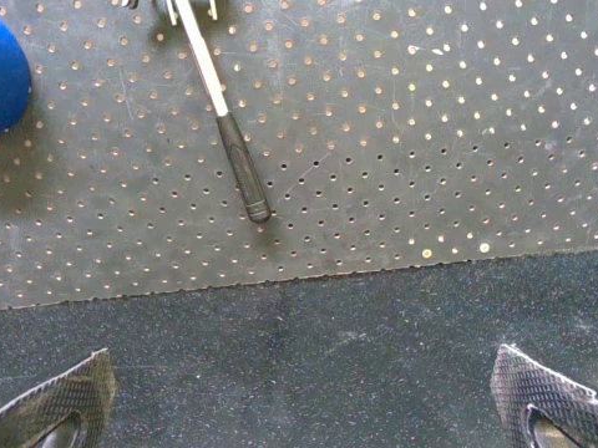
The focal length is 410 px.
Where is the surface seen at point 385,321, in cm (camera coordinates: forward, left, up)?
(31.1, -6.6, -7.5)

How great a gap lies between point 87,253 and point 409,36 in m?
0.312

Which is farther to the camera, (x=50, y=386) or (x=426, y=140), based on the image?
(x=426, y=140)

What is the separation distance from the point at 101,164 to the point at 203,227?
0.093m

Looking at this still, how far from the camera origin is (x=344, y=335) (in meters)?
0.303

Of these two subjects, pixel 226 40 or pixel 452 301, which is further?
pixel 452 301

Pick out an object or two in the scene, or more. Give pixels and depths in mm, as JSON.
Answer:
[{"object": "hammer", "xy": [239, 162], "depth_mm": 319}]

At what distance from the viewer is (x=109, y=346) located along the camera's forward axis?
1.034 ft

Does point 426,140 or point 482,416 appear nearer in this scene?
point 482,416

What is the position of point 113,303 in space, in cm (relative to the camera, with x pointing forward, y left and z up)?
(36.1, 16.4, -7.0)

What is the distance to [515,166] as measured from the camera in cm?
33.6

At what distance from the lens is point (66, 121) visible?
31.0cm

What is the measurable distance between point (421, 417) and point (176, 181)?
9.65 inches

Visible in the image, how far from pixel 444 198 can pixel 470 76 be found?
0.098 metres

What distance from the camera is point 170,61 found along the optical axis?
29.8cm

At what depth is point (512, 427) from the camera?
0.089 meters

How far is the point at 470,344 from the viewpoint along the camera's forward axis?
0.928 ft

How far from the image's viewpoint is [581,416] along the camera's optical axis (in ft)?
0.225
